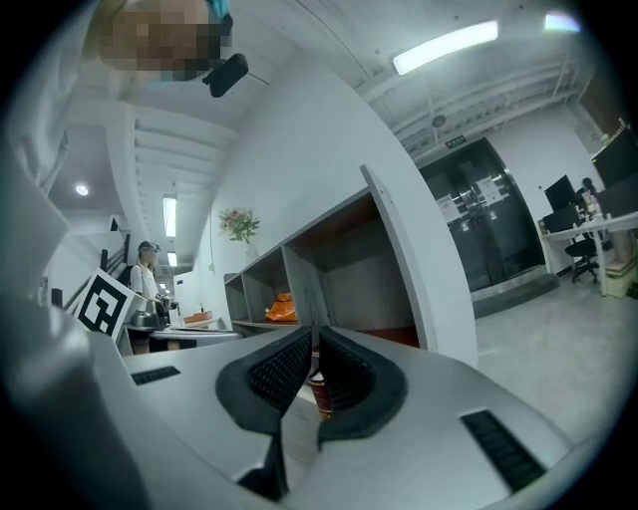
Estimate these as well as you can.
how far away is the spot at pixel [194, 241] from the spot at pixel [380, 349]
In mm, please. No need to be exact. Spell it out.
Three thousand eight hundred seventy-seven millimetres

camera to the spot at pixel [235, 228] distance pls
In mm, please. No need to be exact. Spell it out.
Six hundred twenty-four millimetres

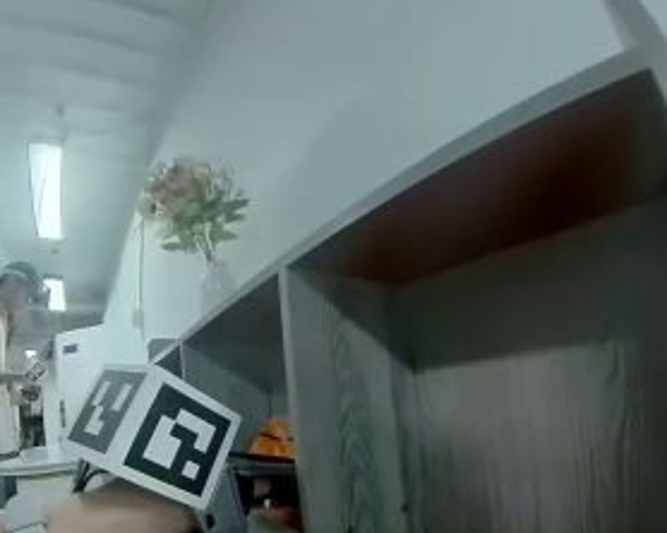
how far away is the spot at pixel [262, 135] from the spot at pixel [245, 390]
In mm, please. No need to be exact. Spell it out.
Four hundred seventy-two millimetres

camera to the spot at pixel [241, 75] distance pls
In mm, please. No need to be exact. Spell it out.
Nine hundred millimetres

